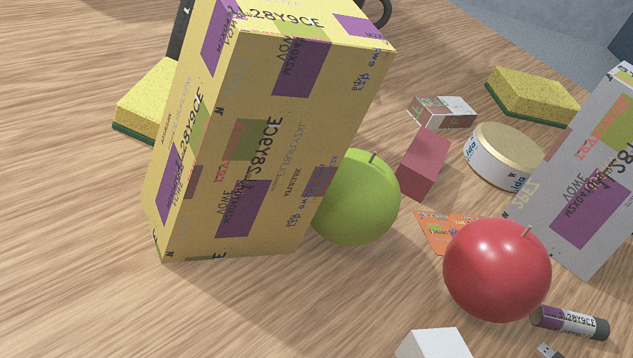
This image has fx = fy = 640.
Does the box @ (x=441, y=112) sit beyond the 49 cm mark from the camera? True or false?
true

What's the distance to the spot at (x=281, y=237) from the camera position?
45.2 cm

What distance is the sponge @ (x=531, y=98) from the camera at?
80.1 cm

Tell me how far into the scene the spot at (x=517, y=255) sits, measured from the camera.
45.3 cm

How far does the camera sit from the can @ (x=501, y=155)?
64.3 cm

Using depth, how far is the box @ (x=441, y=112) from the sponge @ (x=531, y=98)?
17.4 cm

